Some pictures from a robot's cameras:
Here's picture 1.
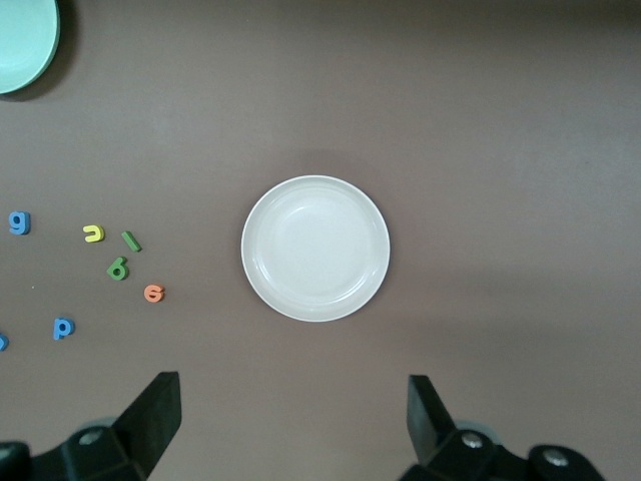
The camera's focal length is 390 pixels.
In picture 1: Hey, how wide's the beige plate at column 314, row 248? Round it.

0.20 m.

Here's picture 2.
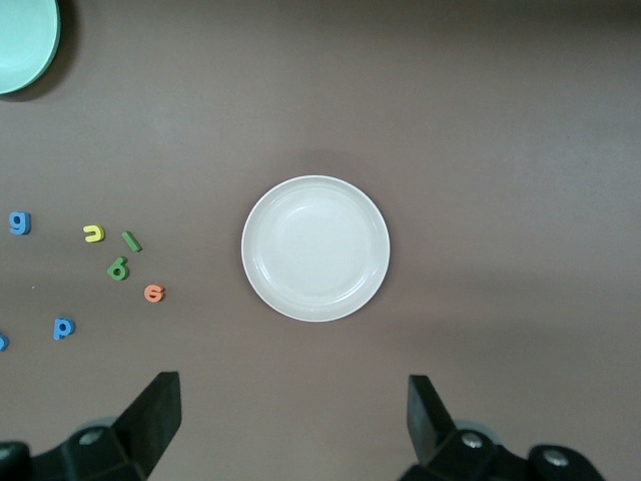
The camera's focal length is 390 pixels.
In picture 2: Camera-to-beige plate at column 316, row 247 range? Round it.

0.54 m.

